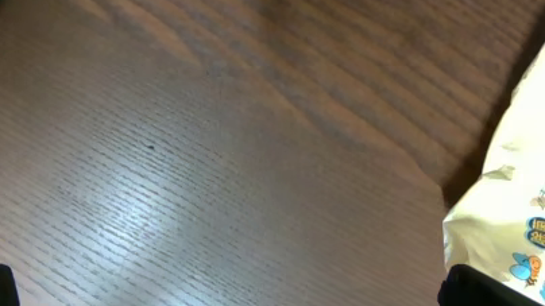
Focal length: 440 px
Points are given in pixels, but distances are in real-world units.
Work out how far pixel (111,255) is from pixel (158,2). around 15.7 centimeters
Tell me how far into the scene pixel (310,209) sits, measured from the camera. around 26.7 centimeters
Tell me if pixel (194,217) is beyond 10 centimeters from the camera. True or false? true
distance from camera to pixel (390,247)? around 27.5 centimeters
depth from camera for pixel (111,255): around 26.7 centimeters
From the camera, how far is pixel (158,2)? around 23.7 centimeters
